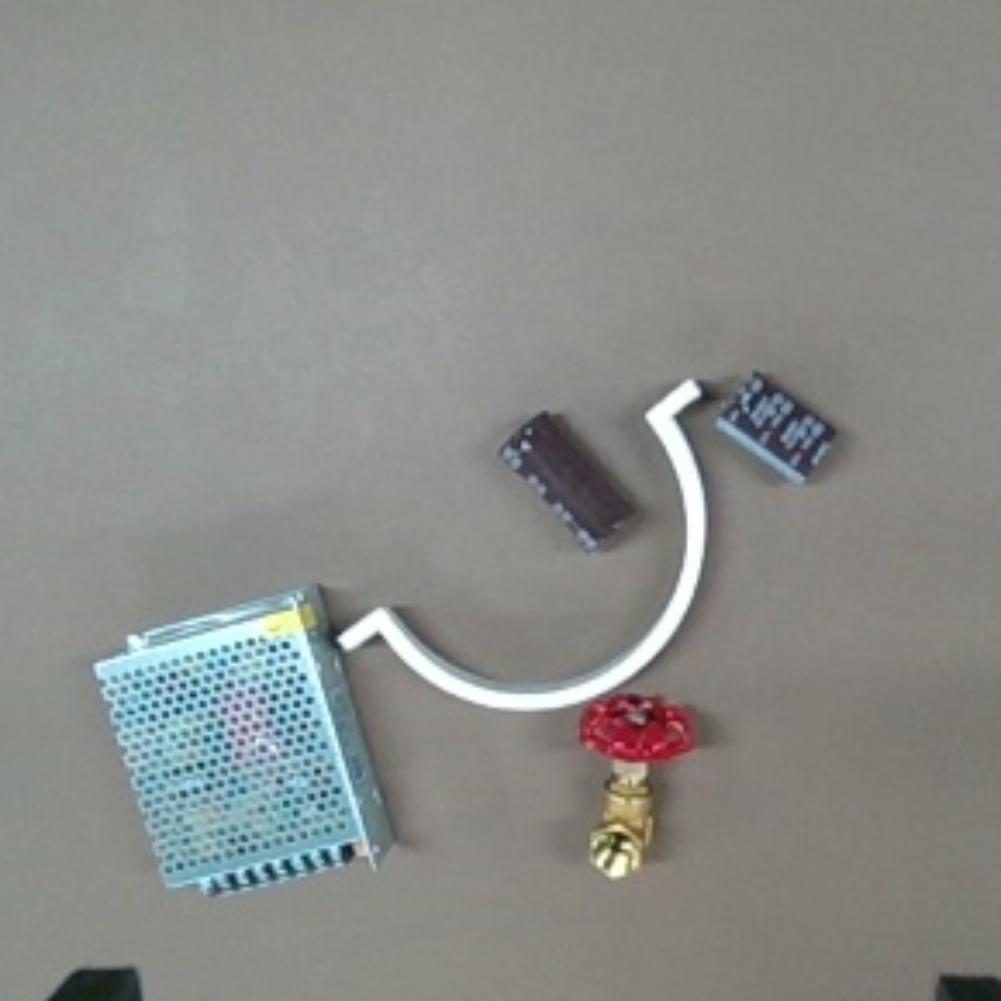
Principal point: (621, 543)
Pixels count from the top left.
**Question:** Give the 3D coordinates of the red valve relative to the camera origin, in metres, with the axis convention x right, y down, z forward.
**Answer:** 0.000, 0.081, 0.589

